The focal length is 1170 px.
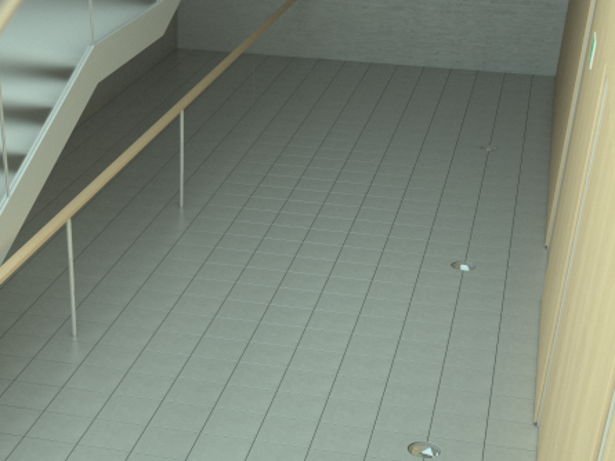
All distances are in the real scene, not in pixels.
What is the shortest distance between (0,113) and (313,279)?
3009 millimetres

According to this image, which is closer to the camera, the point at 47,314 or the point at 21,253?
the point at 21,253

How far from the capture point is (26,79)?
7.16m

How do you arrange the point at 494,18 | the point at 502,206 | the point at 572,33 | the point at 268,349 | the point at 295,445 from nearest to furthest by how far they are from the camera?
the point at 295,445, the point at 268,349, the point at 502,206, the point at 572,33, the point at 494,18

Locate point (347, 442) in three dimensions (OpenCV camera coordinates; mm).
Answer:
(242, 1197, 6754)

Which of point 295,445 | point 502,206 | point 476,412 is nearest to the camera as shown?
point 295,445

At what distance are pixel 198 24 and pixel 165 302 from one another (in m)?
8.02

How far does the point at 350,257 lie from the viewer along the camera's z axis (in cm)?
950

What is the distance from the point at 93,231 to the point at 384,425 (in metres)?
3.76

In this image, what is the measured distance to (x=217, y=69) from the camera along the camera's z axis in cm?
1126

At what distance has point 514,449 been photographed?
6788mm

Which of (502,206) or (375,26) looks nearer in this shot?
(502,206)

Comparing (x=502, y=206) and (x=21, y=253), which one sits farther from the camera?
(x=502, y=206)

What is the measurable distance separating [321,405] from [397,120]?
256 inches

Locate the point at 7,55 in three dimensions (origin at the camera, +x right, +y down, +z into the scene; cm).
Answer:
(-166, -93, 687)

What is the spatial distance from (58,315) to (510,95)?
7.64 metres

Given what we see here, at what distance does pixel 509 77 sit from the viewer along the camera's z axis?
15.2 meters

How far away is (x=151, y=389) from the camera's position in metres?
7.24

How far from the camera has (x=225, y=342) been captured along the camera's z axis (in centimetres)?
793

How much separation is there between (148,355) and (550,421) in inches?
117

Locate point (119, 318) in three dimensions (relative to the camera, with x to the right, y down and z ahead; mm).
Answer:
(-1297, 589, 8221)

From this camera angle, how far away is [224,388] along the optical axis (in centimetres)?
731

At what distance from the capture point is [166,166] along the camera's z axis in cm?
1147
